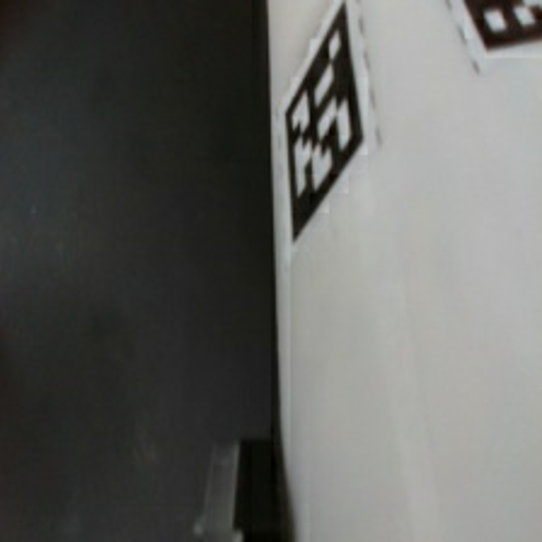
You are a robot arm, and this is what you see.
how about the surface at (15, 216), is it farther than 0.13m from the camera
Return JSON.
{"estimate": true}
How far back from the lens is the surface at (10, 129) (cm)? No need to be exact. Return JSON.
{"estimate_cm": 17}
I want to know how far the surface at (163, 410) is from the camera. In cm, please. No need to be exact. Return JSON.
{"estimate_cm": 16}
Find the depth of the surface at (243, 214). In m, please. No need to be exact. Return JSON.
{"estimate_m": 0.15}
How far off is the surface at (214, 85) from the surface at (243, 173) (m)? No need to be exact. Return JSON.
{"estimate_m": 0.02}
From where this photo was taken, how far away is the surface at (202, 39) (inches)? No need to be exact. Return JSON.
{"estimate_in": 6}
